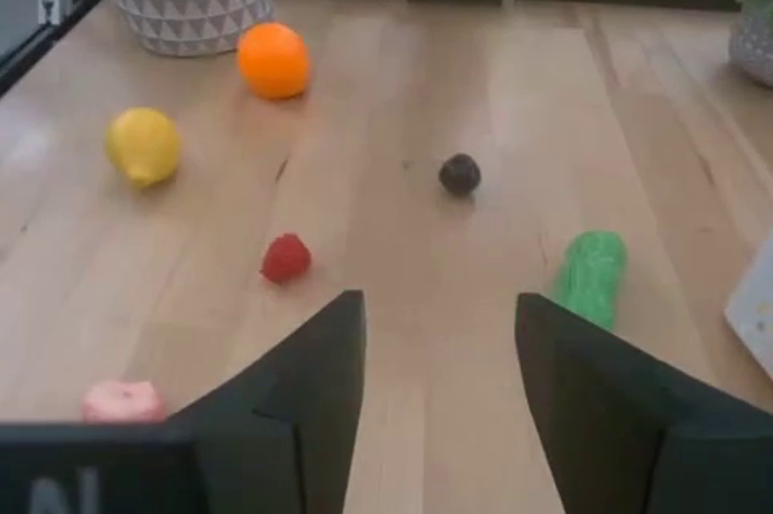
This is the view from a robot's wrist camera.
Input: Need depth of the red strawberry at 288,256 from the camera. Give it in inches. Reply in plain English.
Output: The range from the camera to the red strawberry at 288,256 is 11.0 inches.
Input: The red strawberry at 288,256 width, in inches? Reply in plain English.
Output: To fit around the red strawberry at 288,256, the fingers should spread 1.1 inches.
